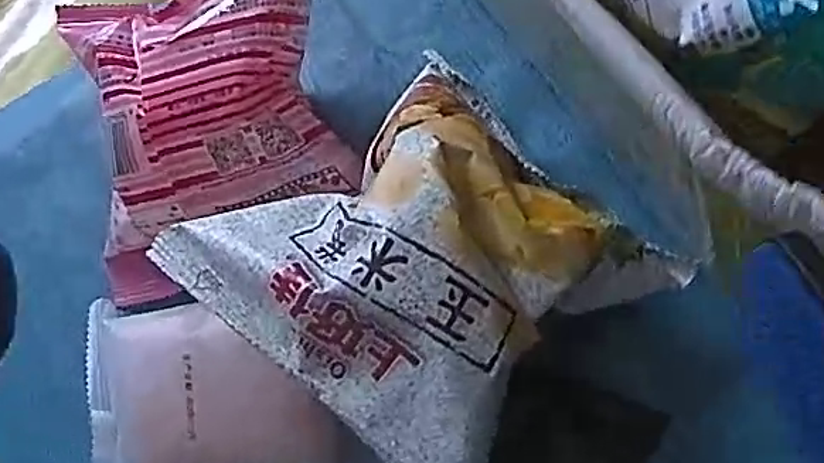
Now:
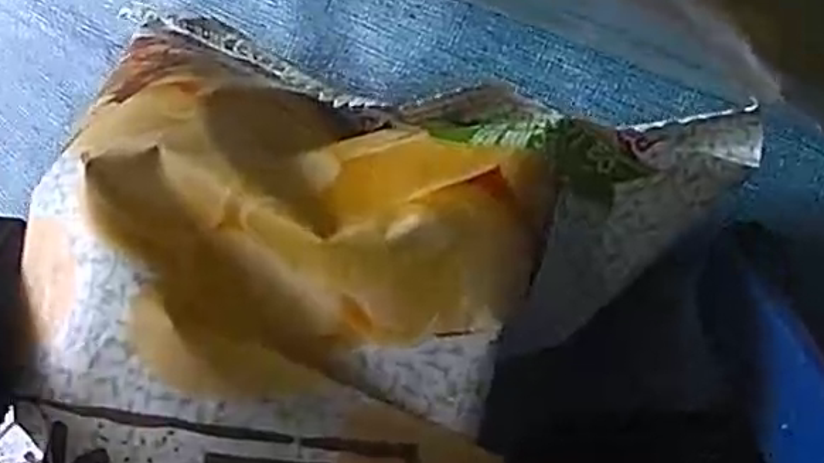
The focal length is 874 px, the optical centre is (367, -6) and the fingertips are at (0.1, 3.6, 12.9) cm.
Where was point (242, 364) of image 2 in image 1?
[470, 251]
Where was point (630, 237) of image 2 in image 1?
[628, 295]
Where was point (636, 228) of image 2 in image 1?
[632, 292]
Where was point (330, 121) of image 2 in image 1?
[519, 168]
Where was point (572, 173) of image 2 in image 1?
[613, 246]
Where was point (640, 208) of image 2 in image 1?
[633, 273]
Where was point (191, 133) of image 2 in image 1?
[483, 151]
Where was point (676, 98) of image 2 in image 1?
[666, 241]
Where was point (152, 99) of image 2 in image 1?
[463, 124]
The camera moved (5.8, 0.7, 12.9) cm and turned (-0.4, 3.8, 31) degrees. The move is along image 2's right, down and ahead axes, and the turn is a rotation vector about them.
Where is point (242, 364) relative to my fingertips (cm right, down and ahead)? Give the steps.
In image 1: (470, 251)
Lens distortion: too large to triangulate
Estimated depth ≈ 9.0 cm
Right of the camera ≈ -1.4 cm
Down from the camera ≈ 4.1 cm
From the fingertips = (right, down, depth) - fingertips = (-1.4, 4.1, 9.0) - (0.1, 3.6, 12.9) = (-1.5, 0.5, -3.9) cm
Between the fingers? maybe
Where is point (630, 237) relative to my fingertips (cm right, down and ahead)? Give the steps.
In image 1: (628, 295)
Lens distortion: too large to triangulate
Estimated depth ≈ 11.2 cm
Right of the camera ≈ 3.6 cm
Down from the camera ≈ 3.3 cm
From the fingertips = (right, down, depth) - fingertips = (3.6, 3.3, 11.2) - (0.1, 3.6, 12.9) = (3.5, -0.3, -1.7) cm
Between the fingers? maybe
